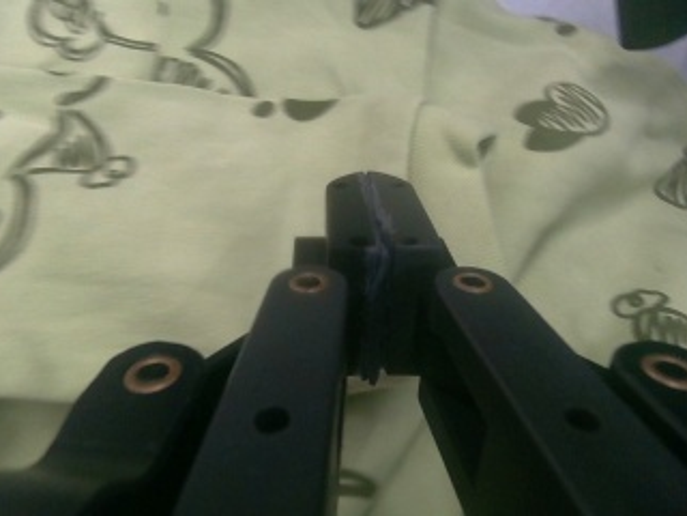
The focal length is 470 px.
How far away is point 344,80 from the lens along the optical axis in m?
0.154

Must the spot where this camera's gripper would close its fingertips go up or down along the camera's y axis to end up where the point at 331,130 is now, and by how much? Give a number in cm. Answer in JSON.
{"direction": "up", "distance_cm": 3.2}

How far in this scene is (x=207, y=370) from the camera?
0.219ft

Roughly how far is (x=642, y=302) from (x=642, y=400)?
8.8 centimetres

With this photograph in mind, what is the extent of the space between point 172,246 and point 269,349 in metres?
0.062

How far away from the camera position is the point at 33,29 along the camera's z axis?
0.153m

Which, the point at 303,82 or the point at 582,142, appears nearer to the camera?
the point at 582,142

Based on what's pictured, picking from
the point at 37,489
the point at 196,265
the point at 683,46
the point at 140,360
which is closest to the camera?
the point at 37,489

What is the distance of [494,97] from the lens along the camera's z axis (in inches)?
5.95

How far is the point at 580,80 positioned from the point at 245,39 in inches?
4.26

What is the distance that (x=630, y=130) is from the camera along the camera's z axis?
14.5cm

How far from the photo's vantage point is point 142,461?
0.051m

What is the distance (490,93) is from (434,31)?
0.035 m

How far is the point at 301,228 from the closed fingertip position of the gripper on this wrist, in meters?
0.020

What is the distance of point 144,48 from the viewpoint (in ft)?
0.494

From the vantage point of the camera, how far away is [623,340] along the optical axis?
125 mm

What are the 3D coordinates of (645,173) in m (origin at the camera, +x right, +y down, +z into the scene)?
(0.103, -0.029, 0.161)

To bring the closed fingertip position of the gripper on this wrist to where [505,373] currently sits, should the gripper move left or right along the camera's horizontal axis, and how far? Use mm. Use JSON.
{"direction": "right", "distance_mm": 19}

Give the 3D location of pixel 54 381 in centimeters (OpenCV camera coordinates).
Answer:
(-6.1, 2.6, 9.6)

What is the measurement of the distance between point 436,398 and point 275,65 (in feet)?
0.393

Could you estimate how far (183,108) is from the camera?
0.443ft

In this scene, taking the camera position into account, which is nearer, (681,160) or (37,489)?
(37,489)

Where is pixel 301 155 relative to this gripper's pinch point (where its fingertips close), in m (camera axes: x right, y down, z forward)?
(-0.014, -0.024, 0.024)

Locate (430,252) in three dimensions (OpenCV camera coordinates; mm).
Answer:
(16, -1, 86)

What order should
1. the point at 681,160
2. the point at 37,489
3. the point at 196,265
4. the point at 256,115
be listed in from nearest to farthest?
the point at 37,489
the point at 196,265
the point at 256,115
the point at 681,160

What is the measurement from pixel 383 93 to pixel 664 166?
102mm
